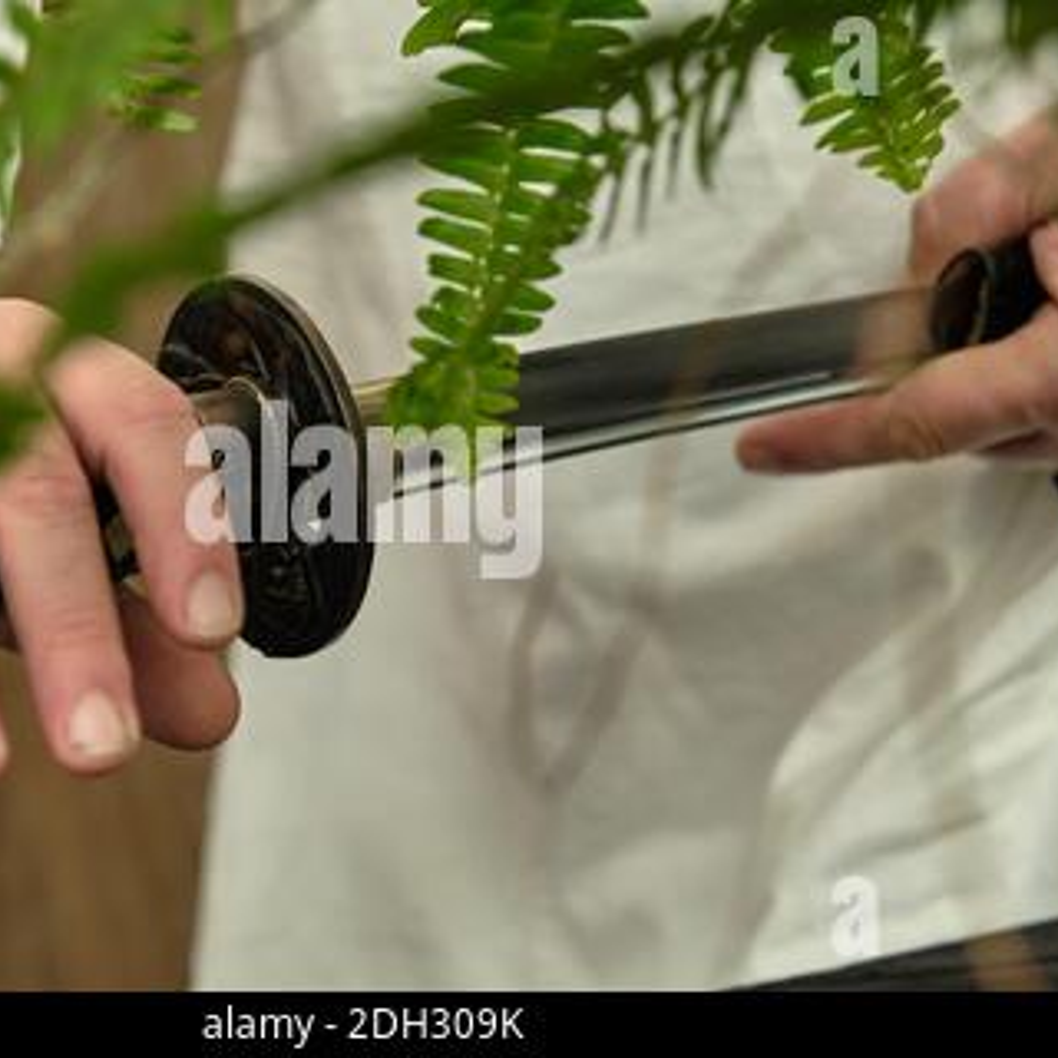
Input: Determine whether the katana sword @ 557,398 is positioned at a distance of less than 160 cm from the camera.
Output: Yes.
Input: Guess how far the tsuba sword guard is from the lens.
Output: 65.6 cm.
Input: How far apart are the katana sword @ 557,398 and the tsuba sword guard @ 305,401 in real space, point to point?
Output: 8.2 cm.
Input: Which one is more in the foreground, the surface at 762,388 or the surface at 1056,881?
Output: The surface at 762,388.
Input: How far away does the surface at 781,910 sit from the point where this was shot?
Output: 103.3 cm.
